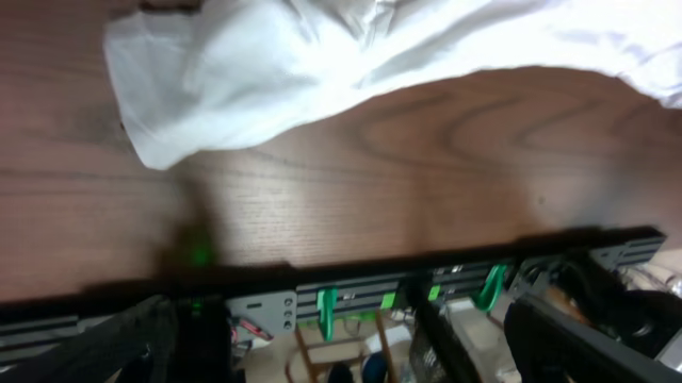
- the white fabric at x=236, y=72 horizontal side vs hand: left
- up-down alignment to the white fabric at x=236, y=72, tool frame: 4 centimeters up
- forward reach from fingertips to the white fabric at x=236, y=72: 16 centimeters
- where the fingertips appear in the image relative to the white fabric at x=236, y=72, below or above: below
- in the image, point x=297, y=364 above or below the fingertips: below
